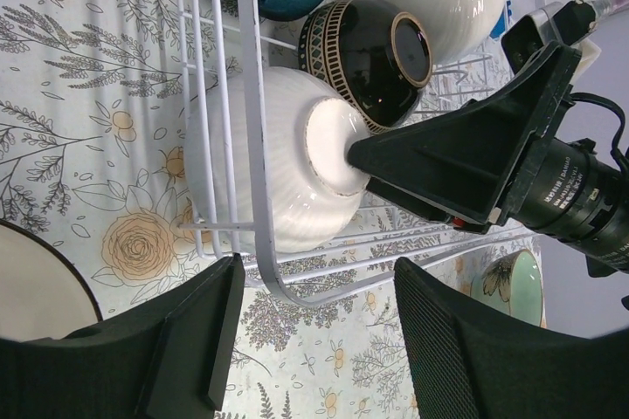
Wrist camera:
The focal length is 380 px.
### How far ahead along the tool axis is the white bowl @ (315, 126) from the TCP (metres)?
0.07

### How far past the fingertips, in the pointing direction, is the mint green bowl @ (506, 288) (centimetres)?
13

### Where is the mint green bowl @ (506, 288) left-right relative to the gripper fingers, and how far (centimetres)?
right 22

